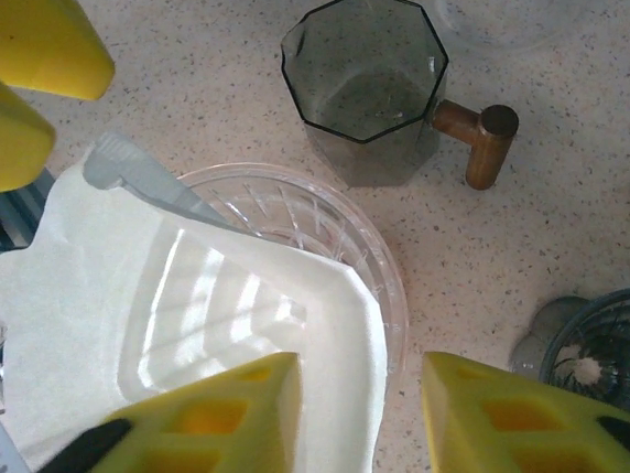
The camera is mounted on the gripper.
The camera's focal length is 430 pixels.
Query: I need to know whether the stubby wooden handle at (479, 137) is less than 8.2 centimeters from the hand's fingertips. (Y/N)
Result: N
